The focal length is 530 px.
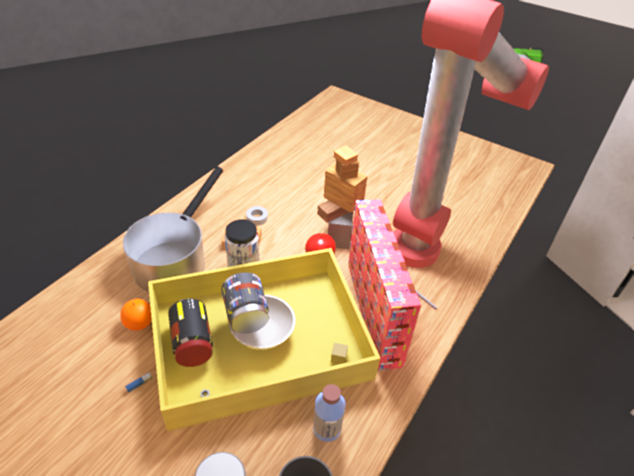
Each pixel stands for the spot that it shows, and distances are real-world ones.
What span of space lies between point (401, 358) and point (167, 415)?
44.7 centimetres

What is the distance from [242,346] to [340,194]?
0.410m

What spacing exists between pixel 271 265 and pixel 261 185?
369 millimetres

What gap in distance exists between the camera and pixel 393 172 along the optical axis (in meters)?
1.538

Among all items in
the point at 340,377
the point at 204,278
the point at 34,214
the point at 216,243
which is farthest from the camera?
the point at 34,214

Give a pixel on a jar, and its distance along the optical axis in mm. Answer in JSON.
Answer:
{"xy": [242, 243], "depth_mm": 1115}

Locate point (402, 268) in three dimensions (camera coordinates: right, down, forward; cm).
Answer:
(16.0, 5.6, 98.4)

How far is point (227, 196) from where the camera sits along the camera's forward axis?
55.96 inches

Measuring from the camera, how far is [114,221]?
2345 mm

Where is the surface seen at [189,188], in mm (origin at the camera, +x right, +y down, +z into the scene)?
(-348, -134, 1438)

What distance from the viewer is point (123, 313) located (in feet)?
3.485

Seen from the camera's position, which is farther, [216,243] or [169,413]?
[216,243]

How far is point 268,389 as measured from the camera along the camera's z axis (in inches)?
37.18

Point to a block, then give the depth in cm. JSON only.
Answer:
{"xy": [339, 353], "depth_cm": 103.9}

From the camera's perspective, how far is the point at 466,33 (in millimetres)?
848

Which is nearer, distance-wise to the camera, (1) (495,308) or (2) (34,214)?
(1) (495,308)

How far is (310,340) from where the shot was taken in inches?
43.04

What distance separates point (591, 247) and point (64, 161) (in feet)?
8.073

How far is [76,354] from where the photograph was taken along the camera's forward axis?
1047mm
